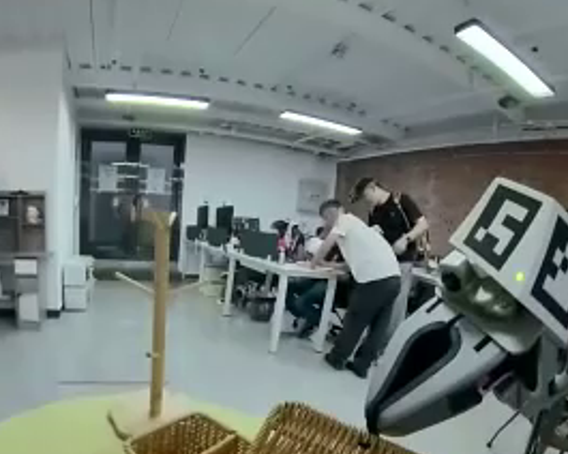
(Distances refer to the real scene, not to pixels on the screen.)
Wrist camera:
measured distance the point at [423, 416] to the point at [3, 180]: 135 in.
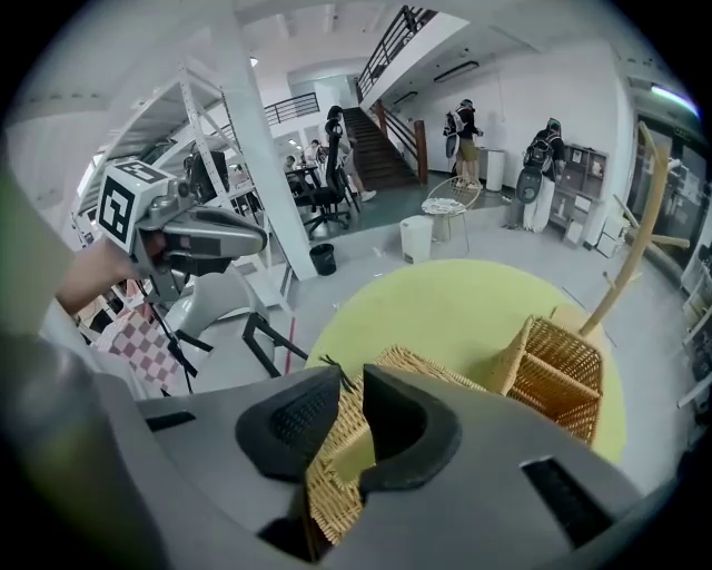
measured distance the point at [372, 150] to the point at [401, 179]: 45 in.
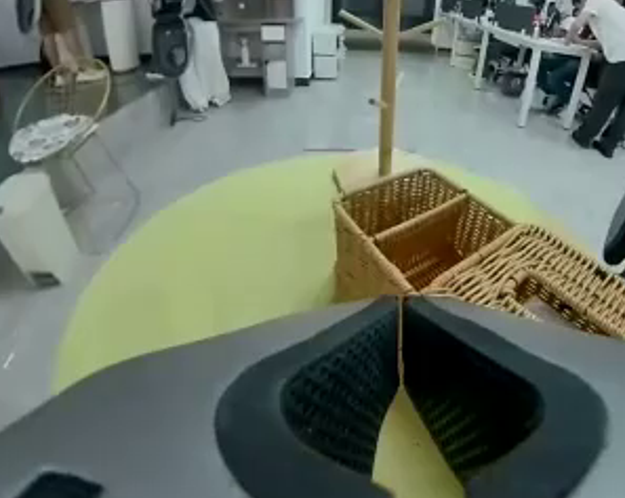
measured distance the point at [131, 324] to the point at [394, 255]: 11 in.
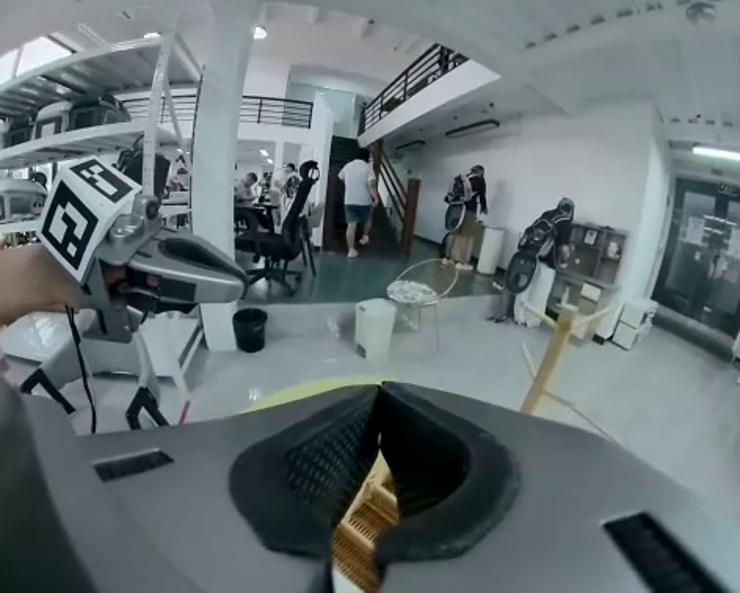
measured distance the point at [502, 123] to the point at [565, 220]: 93 in.
